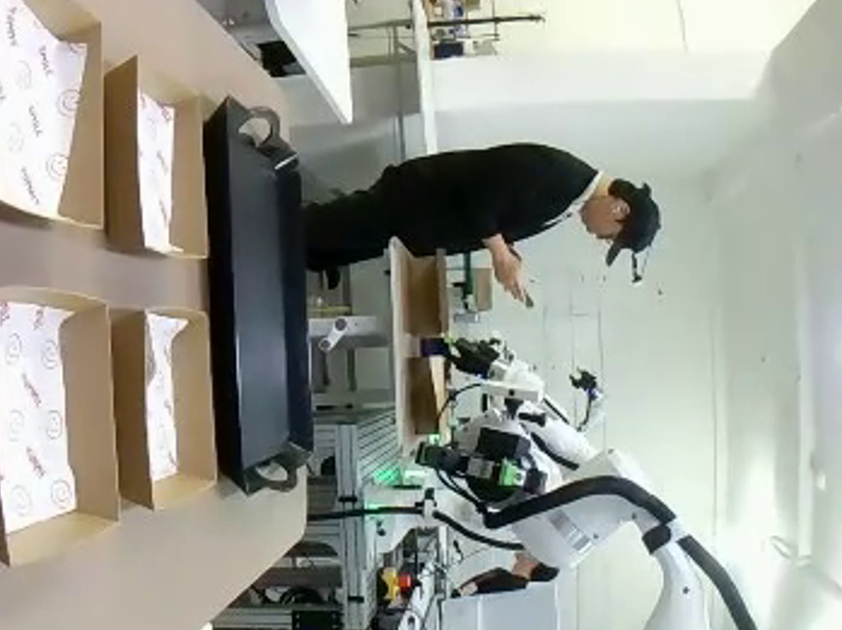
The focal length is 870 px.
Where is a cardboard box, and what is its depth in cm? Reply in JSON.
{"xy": [131, 78], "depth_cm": 57.8}
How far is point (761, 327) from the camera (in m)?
4.071
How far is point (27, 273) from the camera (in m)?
0.495
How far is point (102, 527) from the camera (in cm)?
53.0
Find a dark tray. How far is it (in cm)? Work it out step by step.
Location: (266, 433)
Edge pixels: (247, 108), (267, 487)
Size in pixels = sqrt((267 - 247)**2 + (487 - 108)**2) = 380 px
True size ~ 40.5 cm
Depth = focal length * true size / size in pixels = 870 * 40.5 / 380 = 92.7 cm
